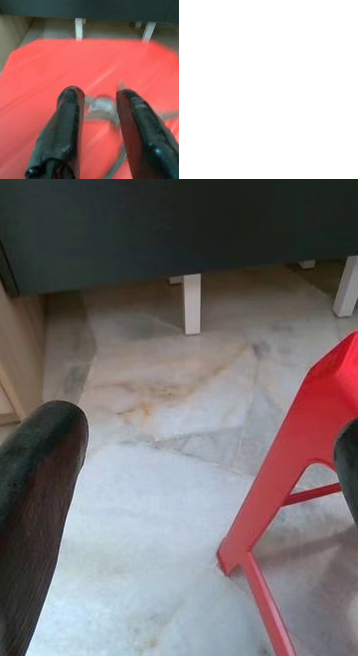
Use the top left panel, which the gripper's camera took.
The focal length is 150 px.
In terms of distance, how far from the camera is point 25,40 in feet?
3.097

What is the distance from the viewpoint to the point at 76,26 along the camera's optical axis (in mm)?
864

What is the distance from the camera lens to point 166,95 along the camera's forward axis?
0.605 ft

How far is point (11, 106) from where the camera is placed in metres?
0.175

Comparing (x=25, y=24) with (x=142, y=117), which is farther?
(x=25, y=24)

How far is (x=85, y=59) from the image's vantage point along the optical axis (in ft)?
0.719

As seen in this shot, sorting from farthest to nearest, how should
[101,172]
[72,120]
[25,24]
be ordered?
[25,24] → [101,172] → [72,120]

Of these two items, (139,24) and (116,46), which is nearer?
(116,46)

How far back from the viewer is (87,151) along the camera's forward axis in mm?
145

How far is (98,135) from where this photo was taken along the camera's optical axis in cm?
15.4

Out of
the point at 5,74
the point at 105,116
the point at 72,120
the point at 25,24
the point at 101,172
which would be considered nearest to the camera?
the point at 72,120

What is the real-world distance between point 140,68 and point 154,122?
0.541 feet

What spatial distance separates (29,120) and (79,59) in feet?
0.352

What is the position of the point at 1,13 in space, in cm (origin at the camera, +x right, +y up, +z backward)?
(-42.3, 36.5, -72.9)

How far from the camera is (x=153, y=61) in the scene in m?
0.221

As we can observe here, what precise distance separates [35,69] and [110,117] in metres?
0.121

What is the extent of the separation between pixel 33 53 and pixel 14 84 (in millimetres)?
60

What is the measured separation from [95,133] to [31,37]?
3.166 ft

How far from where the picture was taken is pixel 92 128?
6.22 inches

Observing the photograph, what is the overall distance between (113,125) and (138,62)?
10.9 centimetres

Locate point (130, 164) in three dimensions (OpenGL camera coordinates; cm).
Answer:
(2.0, -3.6, -7.1)

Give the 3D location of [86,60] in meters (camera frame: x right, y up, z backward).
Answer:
(-0.005, 0.043, -0.219)

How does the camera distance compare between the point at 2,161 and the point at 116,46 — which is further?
the point at 116,46
